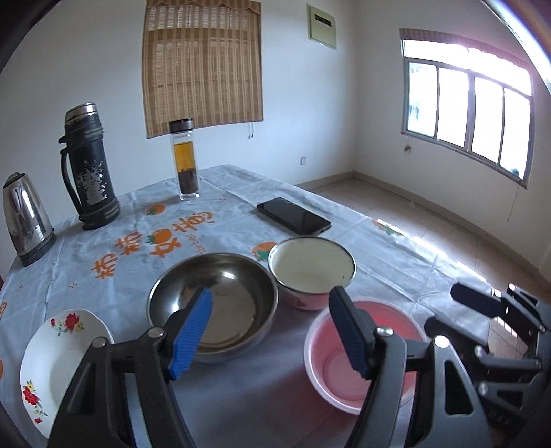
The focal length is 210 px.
- camera to pixel x=249, y=230 longer than camera to the tea bottle near x=186, y=159?
- Nope
- camera to the black phone near x=292, y=215 longer than camera to the pink plastic bowl near x=339, y=367?
- Yep
- camera to the steel bowl near x=220, y=293 longer than camera to the white enamel bowl near x=311, y=267?
- Nope
- camera to pixel x=373, y=313 longer than camera to pixel x=355, y=97?
- Nope
- camera to pixel x=297, y=292 longer than camera to pixel x=363, y=132?
- Nope
